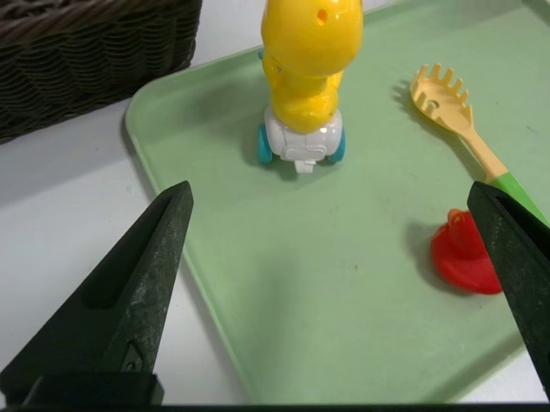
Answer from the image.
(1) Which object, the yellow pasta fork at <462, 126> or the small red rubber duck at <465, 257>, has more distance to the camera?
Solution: the yellow pasta fork
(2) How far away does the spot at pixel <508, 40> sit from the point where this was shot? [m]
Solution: 0.315 m
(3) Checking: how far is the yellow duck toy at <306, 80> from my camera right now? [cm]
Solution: 20.4 cm
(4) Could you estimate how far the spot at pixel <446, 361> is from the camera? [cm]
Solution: 20.5 cm
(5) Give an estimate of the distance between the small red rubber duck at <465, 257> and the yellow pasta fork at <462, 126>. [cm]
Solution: 10.7 cm
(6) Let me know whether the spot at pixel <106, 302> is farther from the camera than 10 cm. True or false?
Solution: false
